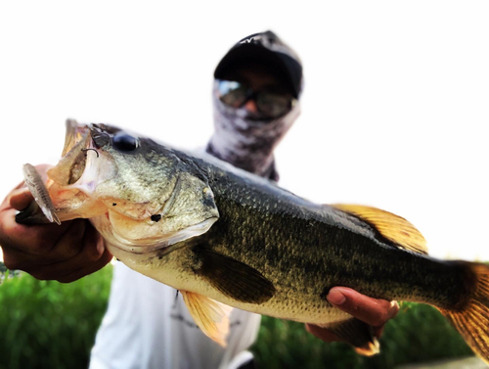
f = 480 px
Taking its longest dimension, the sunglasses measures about 6.3 inches.
